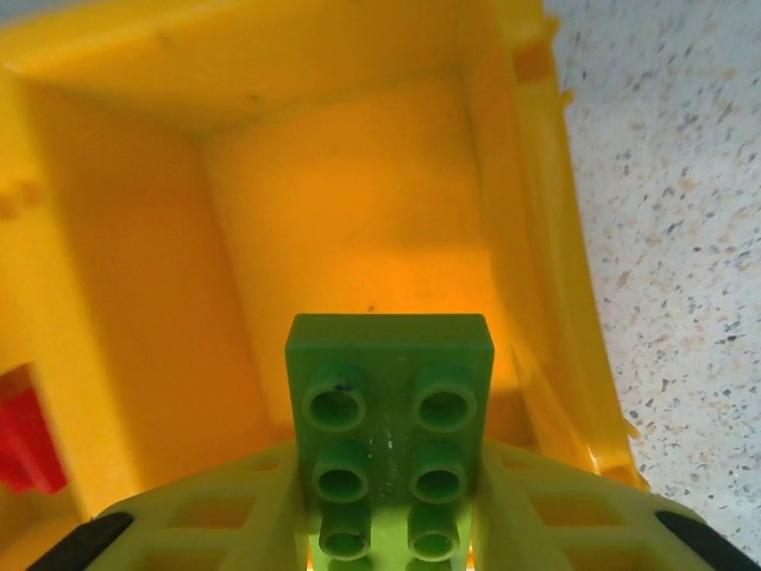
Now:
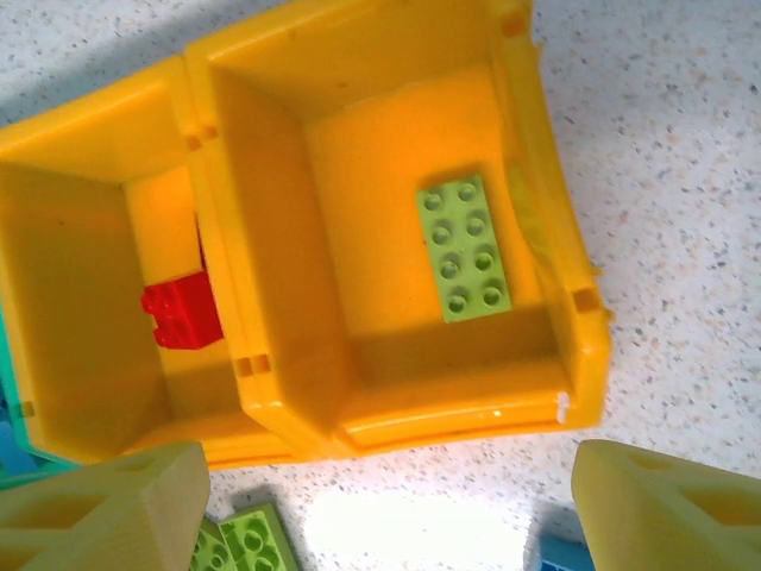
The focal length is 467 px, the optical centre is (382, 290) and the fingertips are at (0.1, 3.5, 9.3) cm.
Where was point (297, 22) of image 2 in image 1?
[168, 18]
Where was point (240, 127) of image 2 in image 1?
[84, 176]
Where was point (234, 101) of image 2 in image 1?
[69, 134]
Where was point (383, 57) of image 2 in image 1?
[318, 65]
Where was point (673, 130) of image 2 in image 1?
[688, 173]
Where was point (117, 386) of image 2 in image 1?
out of view
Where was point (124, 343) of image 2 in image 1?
out of view
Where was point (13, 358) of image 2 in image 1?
out of view
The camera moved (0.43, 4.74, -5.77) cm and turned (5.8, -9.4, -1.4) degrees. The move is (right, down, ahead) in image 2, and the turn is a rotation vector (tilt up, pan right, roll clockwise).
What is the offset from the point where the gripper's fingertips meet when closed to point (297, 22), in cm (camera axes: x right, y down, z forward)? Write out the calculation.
Match in image 1: (168, 18)
Lens distortion: small
With the camera's turn undone = (168, 18) rotated by (-5.8, 9.4, 1.4) degrees = (268, 87)
Shift in y = 87 - 22 = 65 px
Pixels from centre = 87 - 290 = -203 px
Depth = (focal length * move down - pixels from centre * move ahead) / shift = (467 * 4.74 - (-203) * (-5.77)) / 65 = (2213.58 - 1171.31) / 65 = 1042.27 / 65 = 16.0 cm
Right of the camera = (x - centre x) * depth / focal length = (297 - 382) * 16.0 / 467 = -2.9 cm
Down from the camera = (y - centre y) * depth / focal length = (22 - 290) * 16.0 / 467 = -9.2 cm
From the fingertips = (right, down, depth) - fingertips = (-2.9, -9.2, 16.0) - (0.1, 3.5, 9.3) = (-3.0, -12.7, 6.7) cm
Between the fingers? no
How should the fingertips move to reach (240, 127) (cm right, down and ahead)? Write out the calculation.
Match in image 1: (84, 176)
Lens distortion: small
With the camera's turn undone = (84, 176) rotated by (-5.8, 9.4, 1.4) degrees = (189, 227)
Shift in y = 227 - 127 = 100 px
Pixels from centre = 227 - 290 = -63 px
Depth = (focal length * move down - pixels from centre * move ahead) / shift = (467 * 4.74 - (-63) * (-5.77)) / 100 = (2213.58 - 363.51) / 100 = 1850.07 / 100 = 18.5 cm
Right of the camera = (x - centre x) * depth / focal length = (240 - 382) * 18.5 / 467 = -5.6 cm
Down from the camera = (y - centre y) * depth / focal length = (127 - 290) * 18.5 / 467 = -6.5 cm
From the fingertips = (right, down, depth) - fingertips = (-5.6, -6.5, 18.5) - (0.1, 3.5, 9.3) = (-5.7, -10.0, 9.2) cm
Between the fingers? no
